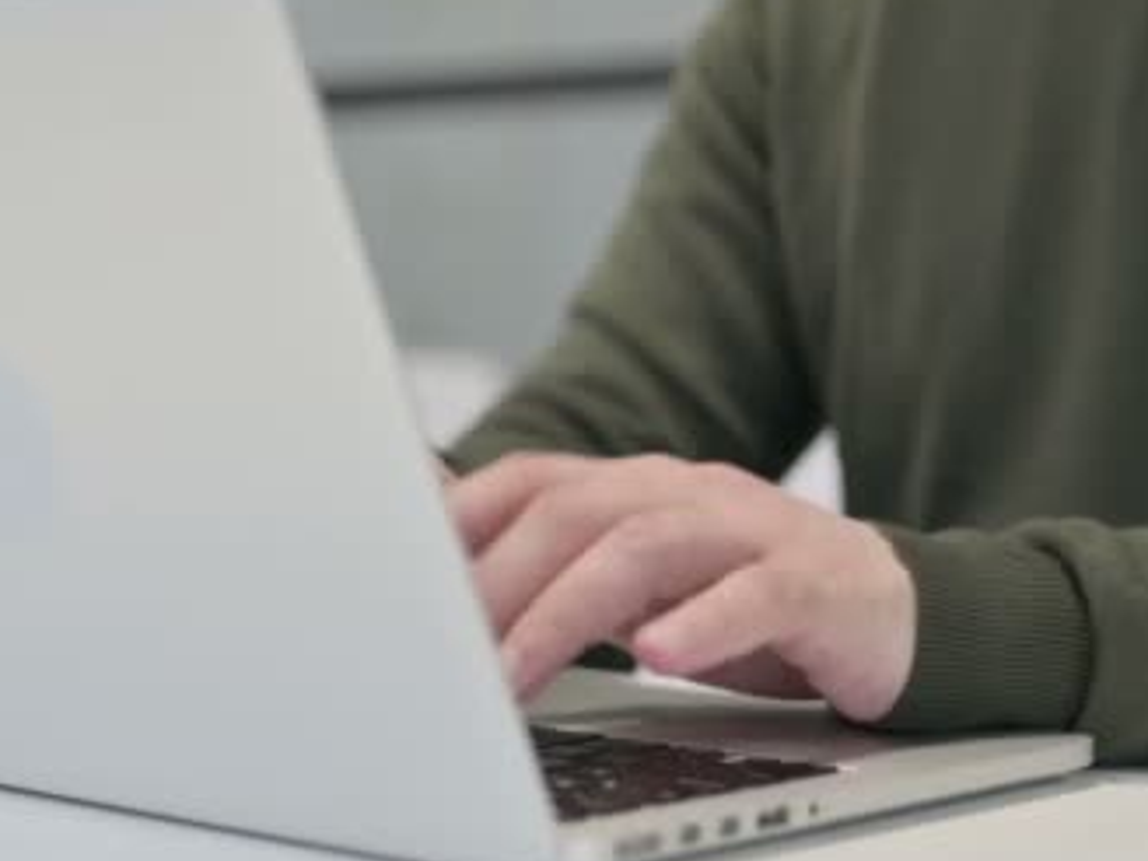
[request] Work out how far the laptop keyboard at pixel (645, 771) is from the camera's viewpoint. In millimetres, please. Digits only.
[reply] 1574
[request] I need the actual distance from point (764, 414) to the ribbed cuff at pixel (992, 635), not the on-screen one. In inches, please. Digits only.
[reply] 30.1
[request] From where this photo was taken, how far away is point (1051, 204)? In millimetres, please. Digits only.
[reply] 2275
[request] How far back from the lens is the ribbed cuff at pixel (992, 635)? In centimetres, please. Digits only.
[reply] 167.6
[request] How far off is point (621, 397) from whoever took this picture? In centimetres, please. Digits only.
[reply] 234.7
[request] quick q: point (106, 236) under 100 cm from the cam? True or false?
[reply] False
